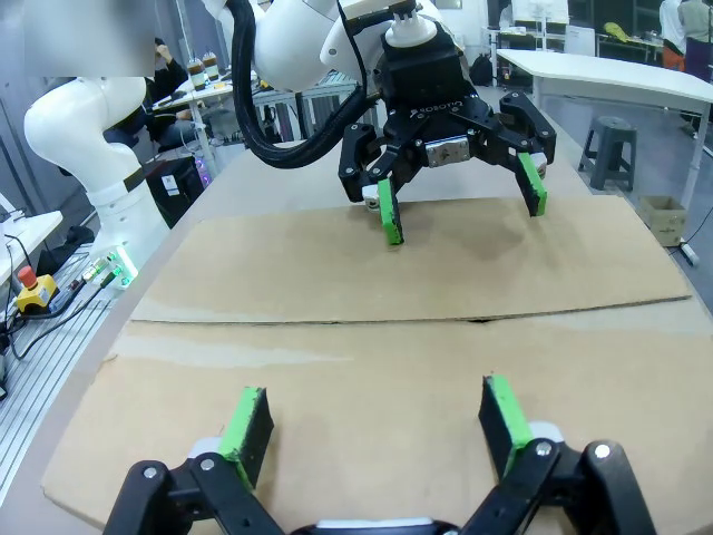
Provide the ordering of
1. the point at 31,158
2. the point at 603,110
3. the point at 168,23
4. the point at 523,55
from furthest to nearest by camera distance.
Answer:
the point at 168,23 → the point at 603,110 → the point at 31,158 → the point at 523,55

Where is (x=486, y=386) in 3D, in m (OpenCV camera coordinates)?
(0.041, 0.037, 0.127)

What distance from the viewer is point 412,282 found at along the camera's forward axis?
23.3 cm

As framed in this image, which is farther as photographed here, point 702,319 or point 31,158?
point 31,158

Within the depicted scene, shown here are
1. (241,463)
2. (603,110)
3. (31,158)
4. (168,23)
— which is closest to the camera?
(241,463)

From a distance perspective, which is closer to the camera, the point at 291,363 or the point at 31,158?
the point at 291,363

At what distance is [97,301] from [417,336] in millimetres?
695

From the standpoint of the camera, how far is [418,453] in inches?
5.27

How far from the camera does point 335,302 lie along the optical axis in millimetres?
229

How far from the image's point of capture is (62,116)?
44.8 centimetres

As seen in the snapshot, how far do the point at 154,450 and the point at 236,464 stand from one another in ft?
0.236

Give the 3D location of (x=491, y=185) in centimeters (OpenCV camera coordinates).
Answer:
(17.6, -12.3, 52.3)

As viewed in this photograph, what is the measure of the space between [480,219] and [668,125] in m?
4.135

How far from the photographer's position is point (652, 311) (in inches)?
7.31

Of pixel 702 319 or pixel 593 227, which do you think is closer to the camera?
pixel 702 319

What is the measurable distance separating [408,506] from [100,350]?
0.369 m

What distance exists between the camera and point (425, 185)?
53.9 centimetres

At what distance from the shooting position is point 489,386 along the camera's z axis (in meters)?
0.124

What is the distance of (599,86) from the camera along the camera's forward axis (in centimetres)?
106.0

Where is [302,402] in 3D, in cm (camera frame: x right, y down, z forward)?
(-2.4, 5.2, 15.9)

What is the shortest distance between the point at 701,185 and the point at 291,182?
2.778 metres

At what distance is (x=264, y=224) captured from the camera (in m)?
0.311

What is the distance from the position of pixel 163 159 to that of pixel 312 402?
2314 millimetres
